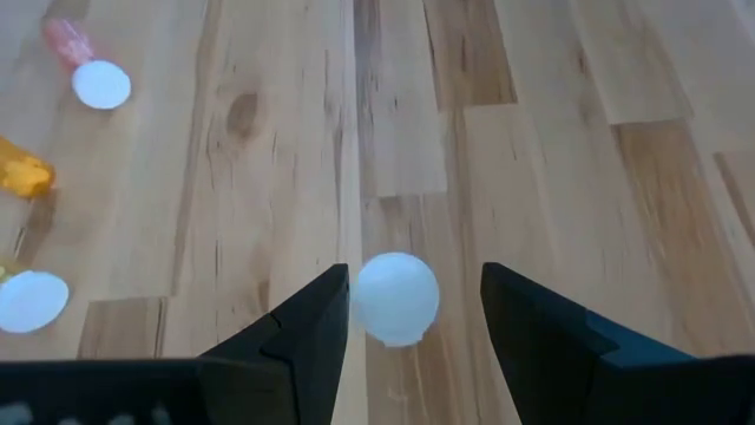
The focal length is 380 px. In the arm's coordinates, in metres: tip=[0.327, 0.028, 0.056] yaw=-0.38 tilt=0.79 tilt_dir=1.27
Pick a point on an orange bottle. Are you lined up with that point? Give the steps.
Orange bottle: at (27, 172)
Where the gripper would land if lowered straight down: (422, 281)
Offset right in the image ≈ -0.203 m
Offset up in the image ≈ 0.073 m
Image right, in the arm's axes = (cos(yaw), sin(yaw)) = (cos(-0.38), sin(-0.38)) = (0.929, -0.371)
Image up, in the arm's axes = (-sin(yaw), cos(yaw)) = (0.371, 0.929)
Move = offset right × image right + offset up × image up = -0.203 × (0.929, -0.371) + 0.073 × (0.371, 0.929) = (-0.162, 0.143) m
New position = tip + move = (0.327, 0.028) + (-0.162, 0.143) = (0.165, 0.171) m
Distance to move = √((-0.162)² + 0.143²) = 0.216 m
Lined up (within 0.02 m)? 0.216 ≥ 0.02, so no
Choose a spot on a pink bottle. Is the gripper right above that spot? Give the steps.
Pink bottle: at (100, 82)
Where the gripper would land if lowered straight down: (422, 281)
Offset right in the image ≈ -0.174 m
Offset up in the image ≈ 0.126 m
Image right, in the arm's axes = (cos(yaw), sin(yaw)) = (cos(-0.38), sin(-0.38)) = (0.929, -0.371)
Image up, in the arm's axes = (-sin(yaw), cos(yaw)) = (0.371, 0.929)
Move = offset right × image right + offset up × image up = -0.174 × (0.929, -0.371) + 0.126 × (0.371, 0.929) = (-0.115, 0.182) m
New position = tip + move = (0.327, 0.028) + (-0.115, 0.182) = (0.212, 0.210) m
Distance to move = √((-0.115)² + 0.182²) = 0.215 m
Lined up (within 0.02 m)? 0.215 ≥ 0.02, so no
